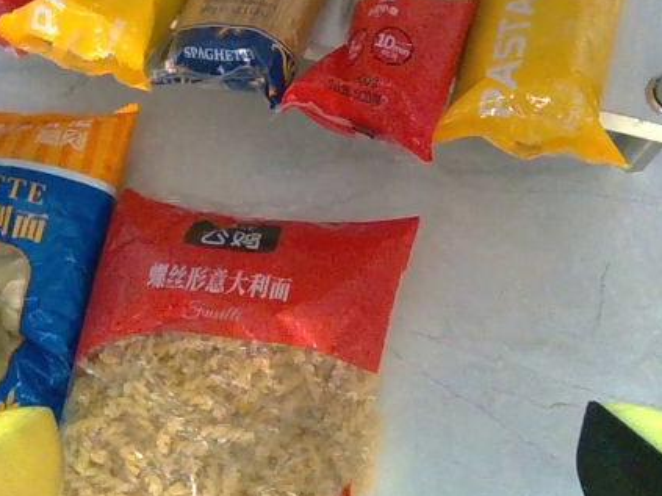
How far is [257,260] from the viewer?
31.6 centimetres

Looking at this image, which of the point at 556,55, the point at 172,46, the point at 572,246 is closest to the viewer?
the point at 556,55

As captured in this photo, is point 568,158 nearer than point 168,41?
No

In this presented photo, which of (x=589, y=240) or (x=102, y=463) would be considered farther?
(x=589, y=240)

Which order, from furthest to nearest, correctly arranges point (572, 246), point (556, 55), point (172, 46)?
1. point (572, 246)
2. point (172, 46)
3. point (556, 55)

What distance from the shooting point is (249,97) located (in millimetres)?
409

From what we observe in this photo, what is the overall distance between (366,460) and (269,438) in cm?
5.2

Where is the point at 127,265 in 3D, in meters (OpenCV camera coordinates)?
(-0.109, 0.009, 0.326)

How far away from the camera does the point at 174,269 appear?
1.037ft

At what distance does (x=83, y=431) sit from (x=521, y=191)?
0.279 metres

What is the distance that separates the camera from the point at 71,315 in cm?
32.9

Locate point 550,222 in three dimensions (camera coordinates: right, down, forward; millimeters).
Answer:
(131, -15, 371)

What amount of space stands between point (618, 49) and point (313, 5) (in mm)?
170

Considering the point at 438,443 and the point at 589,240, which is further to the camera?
the point at 589,240

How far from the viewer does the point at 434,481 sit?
1.058ft

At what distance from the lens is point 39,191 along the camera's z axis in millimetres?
334

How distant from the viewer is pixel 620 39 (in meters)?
0.338

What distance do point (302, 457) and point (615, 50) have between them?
0.893ft

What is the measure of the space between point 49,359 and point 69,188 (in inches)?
3.70

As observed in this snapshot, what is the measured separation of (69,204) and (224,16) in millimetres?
135

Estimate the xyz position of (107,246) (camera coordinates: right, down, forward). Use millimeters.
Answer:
(-126, -1, 343)

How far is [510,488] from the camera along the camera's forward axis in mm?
320

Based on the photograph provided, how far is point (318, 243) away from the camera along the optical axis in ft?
1.060
